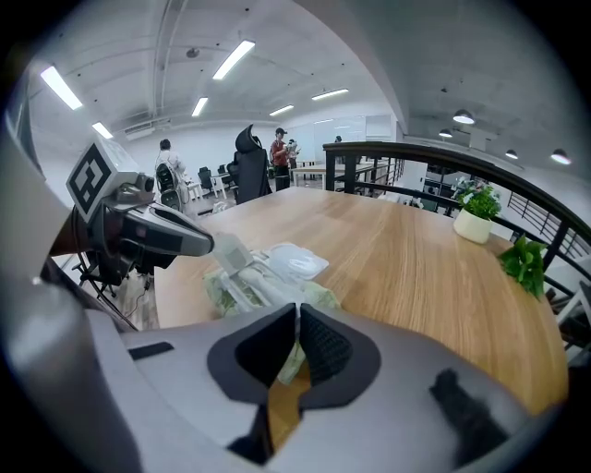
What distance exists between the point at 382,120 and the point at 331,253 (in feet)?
18.644

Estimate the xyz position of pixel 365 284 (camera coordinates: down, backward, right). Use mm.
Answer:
(79, -214, 112)

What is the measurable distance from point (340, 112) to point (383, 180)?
3.520m

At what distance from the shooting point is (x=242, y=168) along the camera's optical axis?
101.8cm

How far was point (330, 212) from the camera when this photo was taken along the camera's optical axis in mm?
475

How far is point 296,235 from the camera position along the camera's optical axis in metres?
0.364

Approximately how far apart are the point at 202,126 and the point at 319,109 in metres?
4.377

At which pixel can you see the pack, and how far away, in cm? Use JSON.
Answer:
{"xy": [318, 296], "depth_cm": 14.7}

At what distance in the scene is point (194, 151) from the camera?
12.966 feet

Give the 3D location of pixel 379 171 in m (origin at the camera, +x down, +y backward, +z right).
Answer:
(-1.307, -2.405, 1.633)

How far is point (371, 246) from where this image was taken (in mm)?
299

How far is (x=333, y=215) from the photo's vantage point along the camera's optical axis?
1.485ft

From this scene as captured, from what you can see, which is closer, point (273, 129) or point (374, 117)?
point (374, 117)

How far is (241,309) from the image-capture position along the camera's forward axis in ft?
0.411

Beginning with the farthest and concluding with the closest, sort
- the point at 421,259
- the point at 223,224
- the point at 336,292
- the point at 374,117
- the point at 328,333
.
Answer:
the point at 374,117 > the point at 223,224 > the point at 421,259 > the point at 336,292 > the point at 328,333

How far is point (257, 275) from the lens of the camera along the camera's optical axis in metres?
0.160

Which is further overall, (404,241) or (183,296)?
(404,241)

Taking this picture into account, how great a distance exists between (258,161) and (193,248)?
2.741ft
